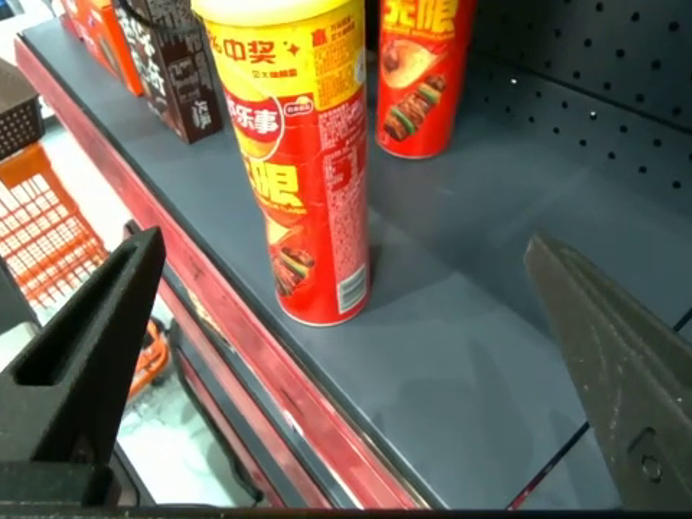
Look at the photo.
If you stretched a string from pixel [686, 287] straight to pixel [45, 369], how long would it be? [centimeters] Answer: 37.3 cm or so.
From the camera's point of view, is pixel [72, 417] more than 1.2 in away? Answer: yes
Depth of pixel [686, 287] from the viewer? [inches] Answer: Its depth is about 12.9 in.
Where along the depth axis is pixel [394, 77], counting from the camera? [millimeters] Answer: Roughly 383 mm.
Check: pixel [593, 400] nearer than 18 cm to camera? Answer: yes
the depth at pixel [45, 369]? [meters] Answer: Looks like 0.078 m.
